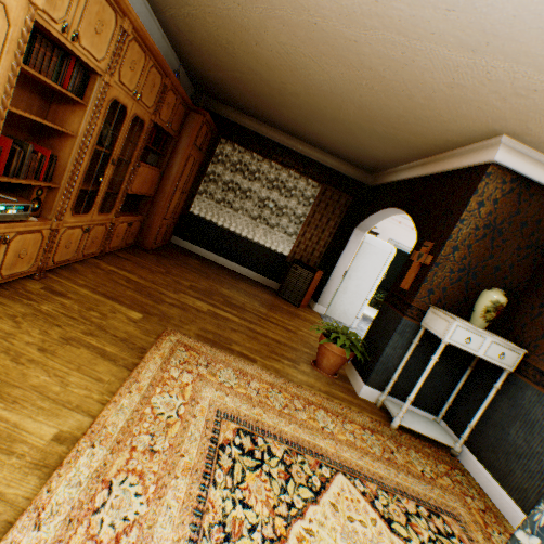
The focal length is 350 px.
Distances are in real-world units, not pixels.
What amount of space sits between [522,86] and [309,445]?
323cm

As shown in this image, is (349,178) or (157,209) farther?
(349,178)

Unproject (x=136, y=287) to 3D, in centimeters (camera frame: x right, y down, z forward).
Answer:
(-172, 20, 424)

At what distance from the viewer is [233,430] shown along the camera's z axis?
2470 mm

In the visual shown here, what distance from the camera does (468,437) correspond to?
3.94 metres

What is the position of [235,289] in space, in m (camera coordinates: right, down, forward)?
(-0.70, 0.34, 6.44)

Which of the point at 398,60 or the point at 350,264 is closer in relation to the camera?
the point at 398,60

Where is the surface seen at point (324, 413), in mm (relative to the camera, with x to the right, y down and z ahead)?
(489, 1363, 3387)

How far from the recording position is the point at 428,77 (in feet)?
10.6

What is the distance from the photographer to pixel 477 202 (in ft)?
13.0

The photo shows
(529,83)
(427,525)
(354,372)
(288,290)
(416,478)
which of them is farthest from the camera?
(288,290)

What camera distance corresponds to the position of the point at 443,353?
14.0 feet

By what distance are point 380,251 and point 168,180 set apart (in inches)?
188

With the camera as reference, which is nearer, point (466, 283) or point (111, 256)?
point (466, 283)

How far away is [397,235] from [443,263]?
633 cm

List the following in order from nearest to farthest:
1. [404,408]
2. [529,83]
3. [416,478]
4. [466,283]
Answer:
[529,83]
[416,478]
[404,408]
[466,283]

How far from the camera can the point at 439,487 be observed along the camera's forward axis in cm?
311

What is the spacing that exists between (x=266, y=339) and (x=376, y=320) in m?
1.50

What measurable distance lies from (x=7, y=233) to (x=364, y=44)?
11.2 feet

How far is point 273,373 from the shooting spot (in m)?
3.77

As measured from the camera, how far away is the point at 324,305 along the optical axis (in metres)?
7.95

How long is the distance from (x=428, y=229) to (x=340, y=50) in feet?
7.69

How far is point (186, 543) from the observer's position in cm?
154
